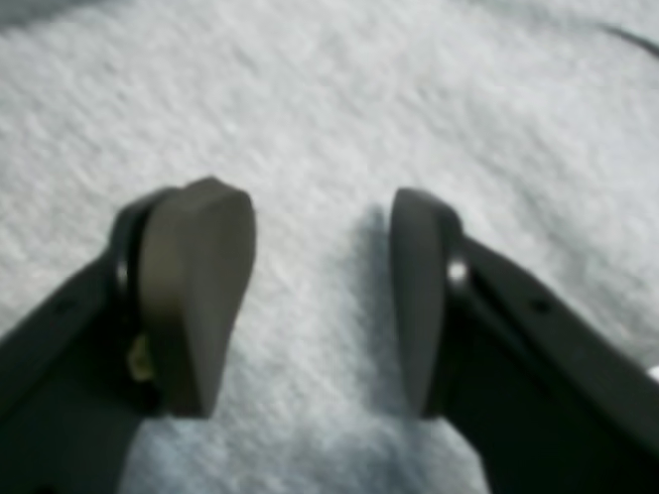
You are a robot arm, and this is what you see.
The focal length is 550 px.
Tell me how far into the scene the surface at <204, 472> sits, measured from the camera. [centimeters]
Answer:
about 11.1 cm
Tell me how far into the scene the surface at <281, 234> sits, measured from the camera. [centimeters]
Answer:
about 11.9 cm
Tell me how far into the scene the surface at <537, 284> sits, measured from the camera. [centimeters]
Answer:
about 8.2 cm
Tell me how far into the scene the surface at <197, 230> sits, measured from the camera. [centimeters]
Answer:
about 8.2 cm
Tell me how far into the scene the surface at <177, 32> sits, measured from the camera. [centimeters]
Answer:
about 11.6 cm
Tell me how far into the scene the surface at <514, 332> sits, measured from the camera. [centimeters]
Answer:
about 7.4 cm
